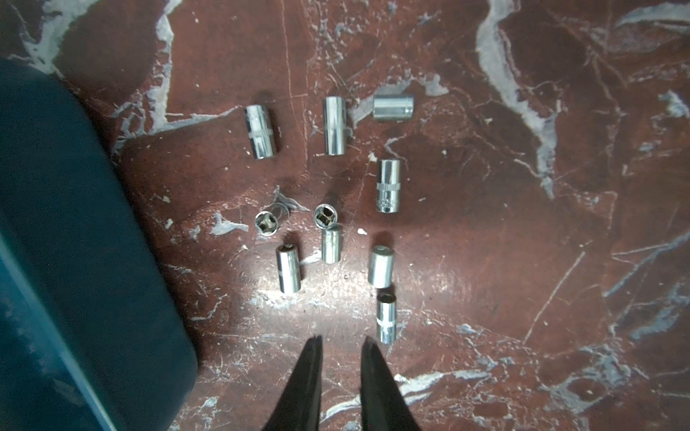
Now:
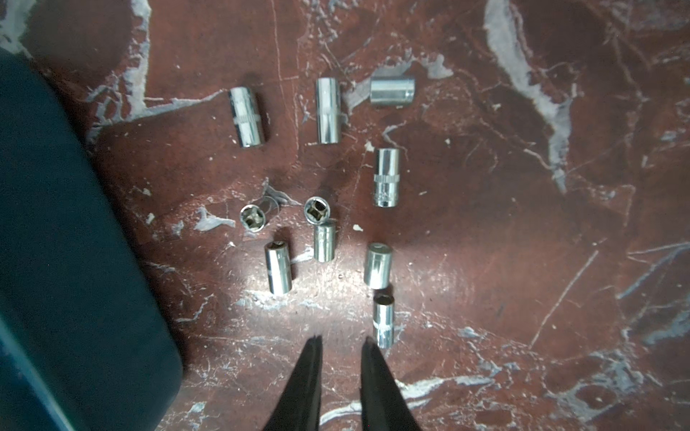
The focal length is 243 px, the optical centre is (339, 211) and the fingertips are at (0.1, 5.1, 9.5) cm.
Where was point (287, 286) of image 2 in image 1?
[296, 286]
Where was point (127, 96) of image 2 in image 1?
[149, 112]
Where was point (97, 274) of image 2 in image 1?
[124, 275]
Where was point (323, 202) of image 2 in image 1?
[331, 209]
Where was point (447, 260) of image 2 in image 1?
[445, 261]
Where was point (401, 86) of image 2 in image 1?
[401, 103]
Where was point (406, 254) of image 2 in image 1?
[406, 255]
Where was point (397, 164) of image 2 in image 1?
[398, 173]
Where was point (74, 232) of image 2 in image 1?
[104, 237]
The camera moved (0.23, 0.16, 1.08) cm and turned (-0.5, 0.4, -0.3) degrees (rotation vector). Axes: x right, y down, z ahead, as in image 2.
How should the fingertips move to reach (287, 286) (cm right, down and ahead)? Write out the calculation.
In image 1: (296, 286)
Lens distortion: small
Without the rotation = (296, 286) rotated by (0.5, -0.4, 0.3) degrees = (294, 284)
Parallax in x = 294 − 287 = 7 px, too small to triangulate
Depth by eye ≈ 13.7 cm
Right of the camera ≈ -2.9 cm
Down from the camera ≈ 3.9 cm
From the fingertips = (right, down, depth) − fingertips = (-2.9, 3.9, 13.7) − (0.1, 5.1, 9.5) = (-3.0, -1.2, 4.2) cm
Between the fingers? no
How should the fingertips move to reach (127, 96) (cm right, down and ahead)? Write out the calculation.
In image 1: (149, 112)
Lens distortion: small
Without the rotation = (149, 112) rotated by (0.5, -0.4, 0.3) degrees = (146, 108)
Parallax in x = 146 − 127 = 19 px
Pixels from centre = 146 − 339 = -193 px
Depth = (focal length × move right − pixels from centre × move ahead) ÷ parallax = (243 × 0.23 − (-193) × 1.08) ÷ 19 = (55.89 − (-208.44)) ÷ 19 = 264.33 ÷ 19 = 13.9 cm
Right of the camera ≈ -12.2 cm
Down from the camera ≈ -6.2 cm
From the fingertips = (right, down, depth) − fingertips = (-12.2, -6.2, 13.9) − (0.1, 5.1, 9.5) = (-12.3, -11.3, 4.4) cm
Between the fingers? no
